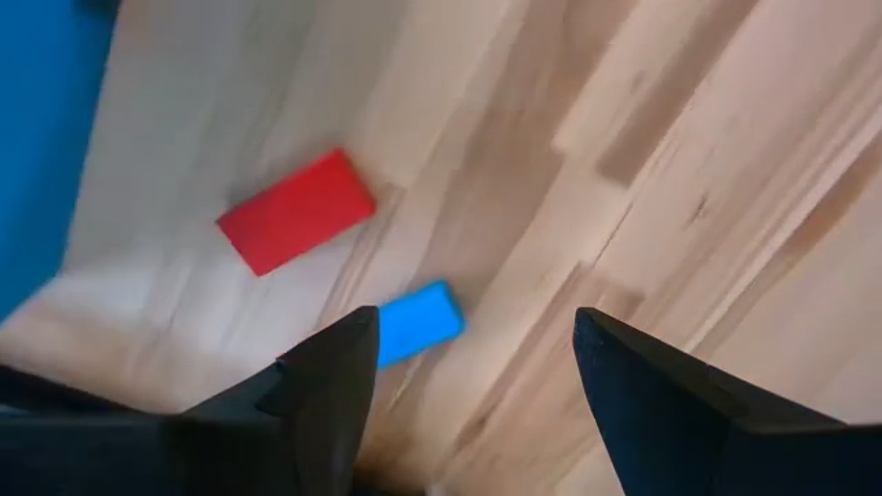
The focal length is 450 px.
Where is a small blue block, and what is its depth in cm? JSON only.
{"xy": [418, 321], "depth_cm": 21.1}
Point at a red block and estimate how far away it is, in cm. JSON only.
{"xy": [298, 211], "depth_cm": 18.7}
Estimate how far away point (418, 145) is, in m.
0.194
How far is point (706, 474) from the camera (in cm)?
6.2
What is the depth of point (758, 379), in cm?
25.6
